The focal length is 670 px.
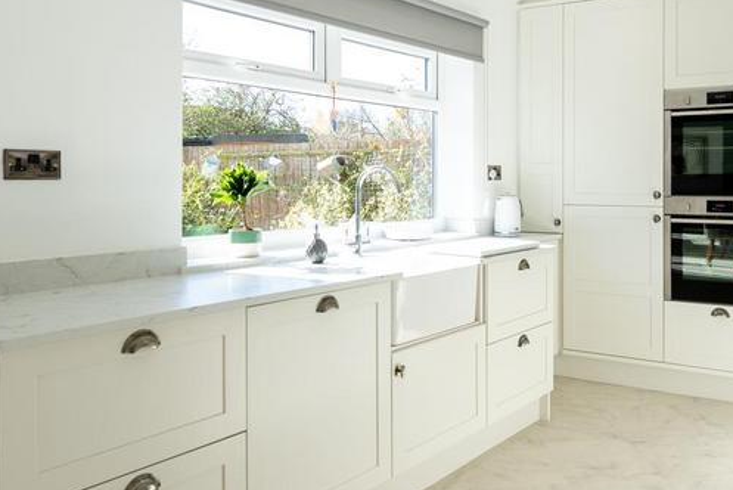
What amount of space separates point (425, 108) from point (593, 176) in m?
1.05

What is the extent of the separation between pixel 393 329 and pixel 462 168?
162 centimetres

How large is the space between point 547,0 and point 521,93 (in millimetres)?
585

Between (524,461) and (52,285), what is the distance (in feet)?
6.40

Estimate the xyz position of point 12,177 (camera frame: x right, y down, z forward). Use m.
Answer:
(-0.98, -0.20, 1.99)

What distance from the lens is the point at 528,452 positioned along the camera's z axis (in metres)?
2.98

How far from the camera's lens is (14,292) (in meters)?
1.98

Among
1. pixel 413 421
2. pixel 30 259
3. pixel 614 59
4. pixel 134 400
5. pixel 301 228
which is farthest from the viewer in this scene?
pixel 614 59

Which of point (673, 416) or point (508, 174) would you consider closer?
point (673, 416)

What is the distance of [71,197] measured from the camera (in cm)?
212

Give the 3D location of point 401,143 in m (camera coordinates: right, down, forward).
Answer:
(0.20, -0.56, 3.60)

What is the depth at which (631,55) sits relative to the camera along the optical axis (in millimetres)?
3554

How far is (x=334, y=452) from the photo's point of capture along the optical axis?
7.17 feet

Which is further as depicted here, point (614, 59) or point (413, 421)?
point (614, 59)

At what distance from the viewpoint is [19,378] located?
4.82 feet

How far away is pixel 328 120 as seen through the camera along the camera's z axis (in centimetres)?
312

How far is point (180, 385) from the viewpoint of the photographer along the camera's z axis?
5.75ft

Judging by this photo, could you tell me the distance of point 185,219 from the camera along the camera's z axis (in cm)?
259

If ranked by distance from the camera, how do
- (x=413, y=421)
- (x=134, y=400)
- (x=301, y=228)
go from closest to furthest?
1. (x=134, y=400)
2. (x=413, y=421)
3. (x=301, y=228)

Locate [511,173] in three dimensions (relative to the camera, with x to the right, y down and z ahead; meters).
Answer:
(0.90, -0.45, 4.04)

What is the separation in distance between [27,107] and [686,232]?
3071 mm

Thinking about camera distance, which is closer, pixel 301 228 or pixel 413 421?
pixel 413 421

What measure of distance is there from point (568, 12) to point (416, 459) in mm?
2680
